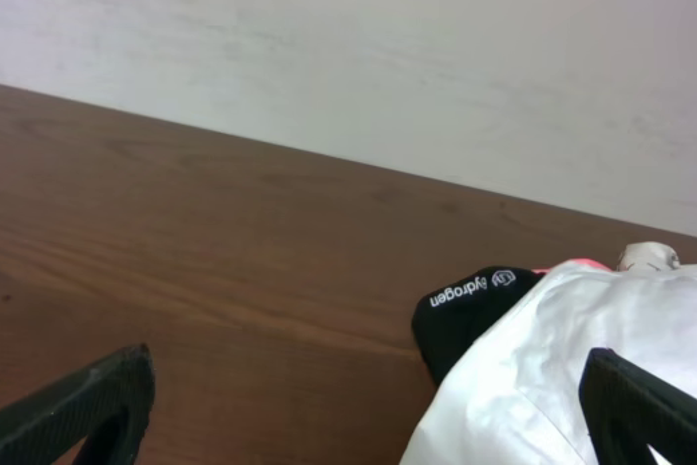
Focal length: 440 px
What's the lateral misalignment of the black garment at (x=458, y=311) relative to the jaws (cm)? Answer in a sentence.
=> The lateral offset of the black garment from the gripper fingertips is 6.8 centimeters right.
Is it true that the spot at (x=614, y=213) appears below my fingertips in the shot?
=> No.
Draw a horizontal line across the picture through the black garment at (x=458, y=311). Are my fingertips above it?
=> No.
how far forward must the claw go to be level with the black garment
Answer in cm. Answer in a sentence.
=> The forward distance from the fingertips along the tool axis to the black garment is 19.9 centimeters.
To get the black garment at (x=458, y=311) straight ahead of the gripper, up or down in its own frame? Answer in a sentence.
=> For pointing at the black garment at (x=458, y=311), the required vertical shift in the end effector's frame is down.
